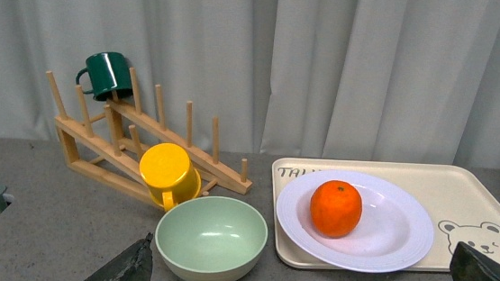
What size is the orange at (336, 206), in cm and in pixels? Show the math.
True size ≈ 8.1 cm
Opposite edges: (336, 180), (336, 237)
Size in the image = 237 − 180 = 57 px
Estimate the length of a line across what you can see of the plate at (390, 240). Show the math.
True size ≈ 22.8 cm
Opposite edges: (277, 199), (432, 243)
Size in the image = √((432 − 277)² + (243 − 199)²) = 161 px
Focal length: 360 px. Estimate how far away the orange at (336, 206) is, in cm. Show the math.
Distance = focal length × true size / size in the image = 360 × 8.1 / 57 = 51.2 cm
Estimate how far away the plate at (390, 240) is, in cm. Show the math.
Distance = focal length × true size / size in the image = 360 × 22.8 / 161 = 51.0 cm
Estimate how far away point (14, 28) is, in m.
0.622
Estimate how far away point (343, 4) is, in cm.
58.7
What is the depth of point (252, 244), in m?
0.470
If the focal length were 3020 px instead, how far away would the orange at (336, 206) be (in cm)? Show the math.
Distance = focal length × true size / size in the image = 3020 × 8.1 / 57 = 429.2 cm
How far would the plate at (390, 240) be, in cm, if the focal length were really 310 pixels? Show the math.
Distance = focal length × true size / size in the image = 310 × 22.8 / 161 = 43.9 cm
